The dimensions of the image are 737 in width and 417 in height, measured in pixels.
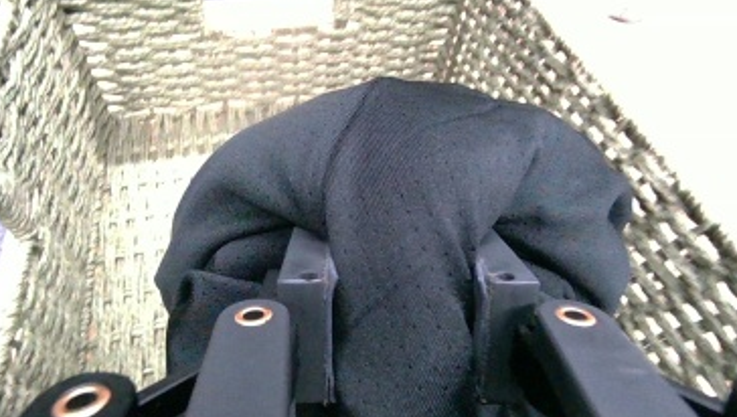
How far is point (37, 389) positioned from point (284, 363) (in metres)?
0.172

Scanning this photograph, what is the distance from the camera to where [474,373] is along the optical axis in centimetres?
8.1

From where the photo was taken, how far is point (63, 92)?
0.753 ft

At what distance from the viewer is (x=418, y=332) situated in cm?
8.1

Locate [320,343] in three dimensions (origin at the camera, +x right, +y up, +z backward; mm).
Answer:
(-9, -24, -78)

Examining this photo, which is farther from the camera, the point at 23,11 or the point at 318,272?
the point at 23,11

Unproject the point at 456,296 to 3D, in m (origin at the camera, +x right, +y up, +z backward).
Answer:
(0.016, -0.017, -0.083)

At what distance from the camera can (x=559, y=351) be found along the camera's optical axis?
6.5 centimetres

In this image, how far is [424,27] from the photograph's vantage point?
0.314 meters

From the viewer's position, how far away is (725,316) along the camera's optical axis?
0.507 ft

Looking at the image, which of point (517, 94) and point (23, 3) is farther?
point (517, 94)

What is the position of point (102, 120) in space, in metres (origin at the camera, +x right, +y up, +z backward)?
(-0.178, 0.059, -0.285)

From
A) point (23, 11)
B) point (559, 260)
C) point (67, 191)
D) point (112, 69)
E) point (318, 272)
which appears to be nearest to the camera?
point (318, 272)

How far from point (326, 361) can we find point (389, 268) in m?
0.021

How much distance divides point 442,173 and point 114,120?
28.9cm

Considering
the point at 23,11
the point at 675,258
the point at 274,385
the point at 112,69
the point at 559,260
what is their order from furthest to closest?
the point at 112,69, the point at 23,11, the point at 675,258, the point at 559,260, the point at 274,385

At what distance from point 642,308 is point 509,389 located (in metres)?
0.140

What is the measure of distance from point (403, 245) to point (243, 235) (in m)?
0.043

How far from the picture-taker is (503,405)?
0.080 m

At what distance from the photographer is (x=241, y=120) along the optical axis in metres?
0.320

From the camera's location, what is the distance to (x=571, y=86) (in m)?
0.212

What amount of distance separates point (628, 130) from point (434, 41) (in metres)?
0.176

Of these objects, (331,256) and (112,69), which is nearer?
(331,256)
